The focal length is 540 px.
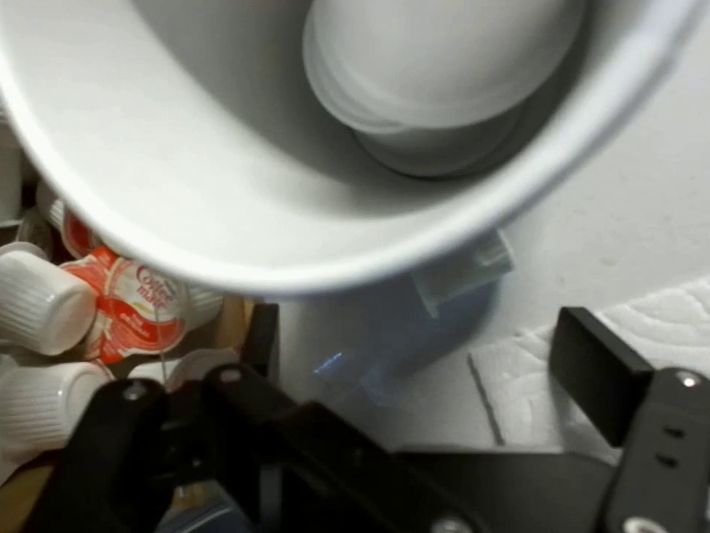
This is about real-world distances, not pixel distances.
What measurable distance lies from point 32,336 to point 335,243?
0.137m

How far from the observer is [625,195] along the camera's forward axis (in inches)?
6.15

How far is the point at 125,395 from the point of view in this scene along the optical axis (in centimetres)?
10.2

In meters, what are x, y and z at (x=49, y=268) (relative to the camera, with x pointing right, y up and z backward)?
(-0.101, -0.001, -0.171)

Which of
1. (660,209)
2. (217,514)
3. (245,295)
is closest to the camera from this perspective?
(245,295)

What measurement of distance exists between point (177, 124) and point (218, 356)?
0.356 ft

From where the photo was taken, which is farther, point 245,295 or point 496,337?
point 496,337

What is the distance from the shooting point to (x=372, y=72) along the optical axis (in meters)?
0.098

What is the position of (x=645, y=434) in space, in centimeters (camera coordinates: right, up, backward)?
(4.8, -2.8, -9.5)

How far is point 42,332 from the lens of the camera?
0.163 m

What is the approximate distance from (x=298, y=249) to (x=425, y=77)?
42 mm

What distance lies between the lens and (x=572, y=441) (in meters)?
0.167

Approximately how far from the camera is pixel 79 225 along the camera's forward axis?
179 mm

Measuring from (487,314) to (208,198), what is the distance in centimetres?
11.4

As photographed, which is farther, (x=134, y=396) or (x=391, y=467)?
(x=134, y=396)

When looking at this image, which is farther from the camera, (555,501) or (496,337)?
(496,337)

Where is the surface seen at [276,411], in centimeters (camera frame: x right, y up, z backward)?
(-1.4, -2.6, -9.6)

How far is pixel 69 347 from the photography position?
17.6 cm

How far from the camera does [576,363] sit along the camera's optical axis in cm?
15.4

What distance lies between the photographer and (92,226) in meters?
0.067

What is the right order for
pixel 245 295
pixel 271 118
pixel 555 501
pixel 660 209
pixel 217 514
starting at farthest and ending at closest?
pixel 217 514 → pixel 660 209 → pixel 271 118 → pixel 555 501 → pixel 245 295

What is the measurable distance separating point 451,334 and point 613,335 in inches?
1.94

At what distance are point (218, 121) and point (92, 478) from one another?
0.214 ft
